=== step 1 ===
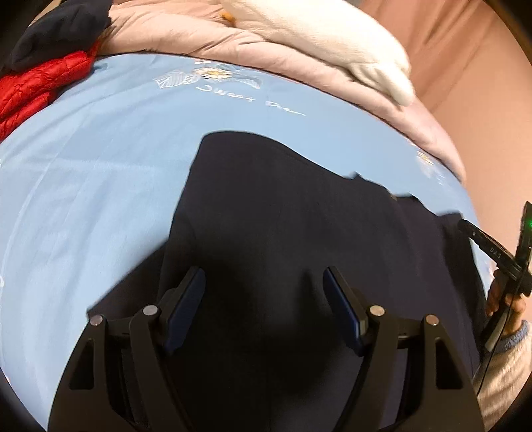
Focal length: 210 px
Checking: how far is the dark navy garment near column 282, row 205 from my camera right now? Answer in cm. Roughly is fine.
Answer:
About 16 cm.
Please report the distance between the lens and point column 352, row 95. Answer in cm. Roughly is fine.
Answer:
About 36 cm.
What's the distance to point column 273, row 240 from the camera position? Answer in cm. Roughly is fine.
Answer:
About 15 cm.
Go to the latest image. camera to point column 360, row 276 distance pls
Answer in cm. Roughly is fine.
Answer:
About 16 cm.
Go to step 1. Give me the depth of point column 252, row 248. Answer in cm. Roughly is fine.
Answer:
About 14 cm.
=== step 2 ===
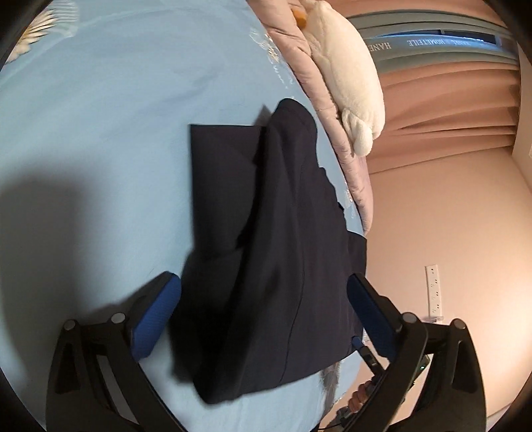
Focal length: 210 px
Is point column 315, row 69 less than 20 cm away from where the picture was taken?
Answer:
No.
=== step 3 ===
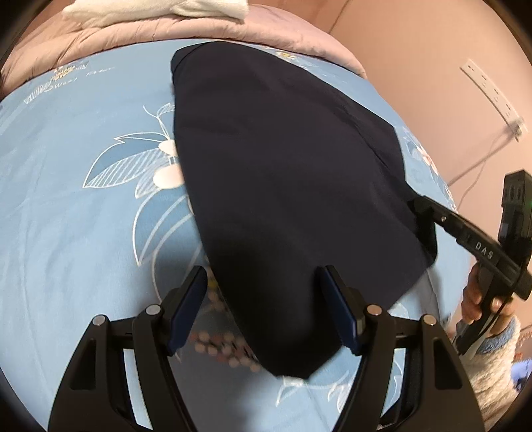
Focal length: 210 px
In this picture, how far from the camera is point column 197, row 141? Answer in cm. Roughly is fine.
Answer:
About 15 cm.
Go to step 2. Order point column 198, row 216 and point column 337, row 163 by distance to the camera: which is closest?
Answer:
Point column 198, row 216.
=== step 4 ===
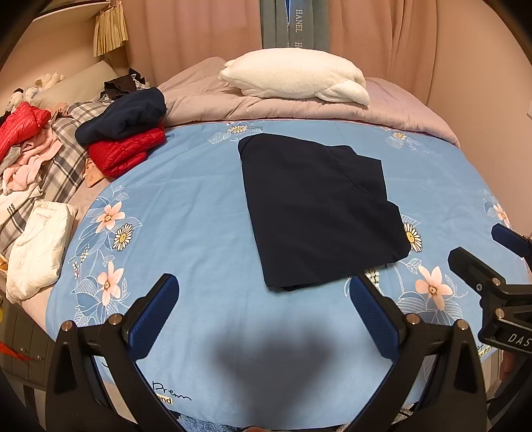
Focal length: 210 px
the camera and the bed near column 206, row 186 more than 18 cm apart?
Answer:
Yes.
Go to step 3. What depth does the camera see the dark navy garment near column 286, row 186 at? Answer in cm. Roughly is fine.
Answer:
About 14 cm.
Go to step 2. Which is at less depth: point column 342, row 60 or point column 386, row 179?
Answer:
Point column 342, row 60.
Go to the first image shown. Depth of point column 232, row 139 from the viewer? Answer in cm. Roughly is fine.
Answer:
About 19 cm.
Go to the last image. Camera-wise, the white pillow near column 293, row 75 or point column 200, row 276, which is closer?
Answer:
Point column 200, row 276.
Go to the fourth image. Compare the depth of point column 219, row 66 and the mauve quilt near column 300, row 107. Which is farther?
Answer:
Point column 219, row 66.
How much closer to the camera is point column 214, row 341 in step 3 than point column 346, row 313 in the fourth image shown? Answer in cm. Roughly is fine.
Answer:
10 cm.
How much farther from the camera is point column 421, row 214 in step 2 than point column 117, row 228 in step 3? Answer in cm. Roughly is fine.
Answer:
99 cm.
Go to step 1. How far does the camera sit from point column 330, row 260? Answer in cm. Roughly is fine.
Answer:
About 16 cm.
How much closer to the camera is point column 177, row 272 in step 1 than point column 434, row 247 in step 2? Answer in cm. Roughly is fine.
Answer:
87 cm.
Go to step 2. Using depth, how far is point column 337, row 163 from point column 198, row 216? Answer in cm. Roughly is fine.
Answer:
About 61 cm.
